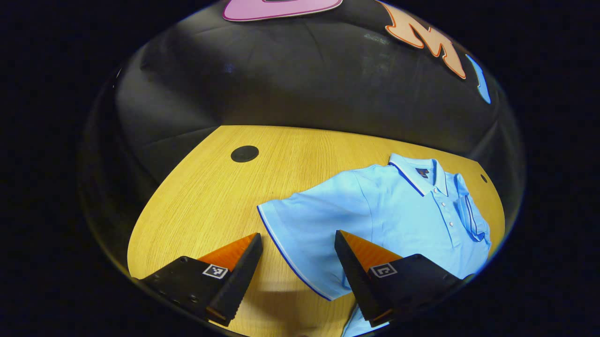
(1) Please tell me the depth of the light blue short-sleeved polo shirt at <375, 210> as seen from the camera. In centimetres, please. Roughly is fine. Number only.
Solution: 18
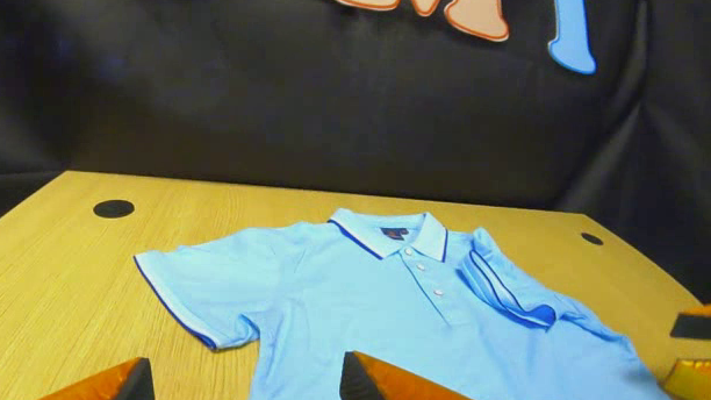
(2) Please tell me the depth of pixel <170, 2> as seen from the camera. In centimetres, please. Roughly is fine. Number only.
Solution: 40
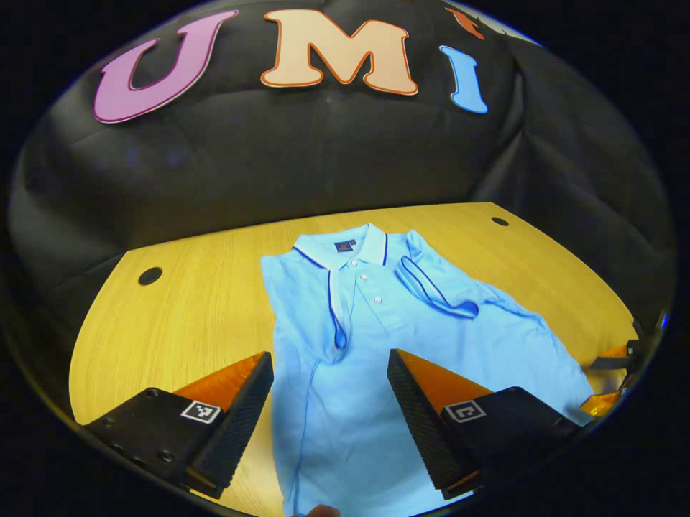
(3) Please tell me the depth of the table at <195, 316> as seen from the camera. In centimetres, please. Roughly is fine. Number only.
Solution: 25
